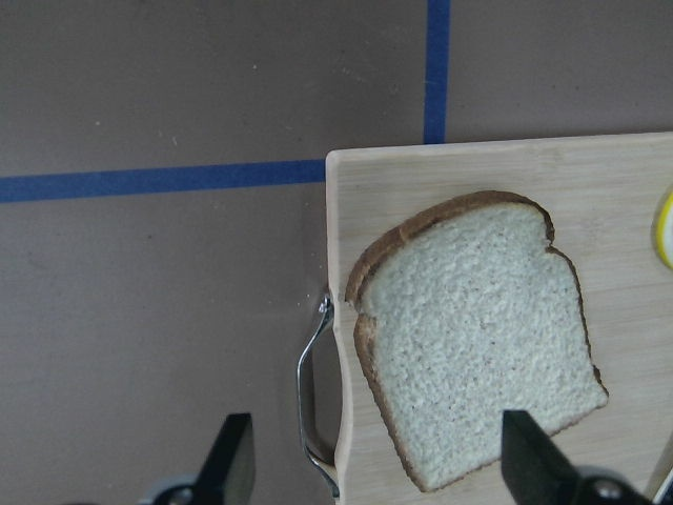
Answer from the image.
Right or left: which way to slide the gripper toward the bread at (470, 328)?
Right

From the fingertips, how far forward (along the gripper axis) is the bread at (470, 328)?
2.4 inches

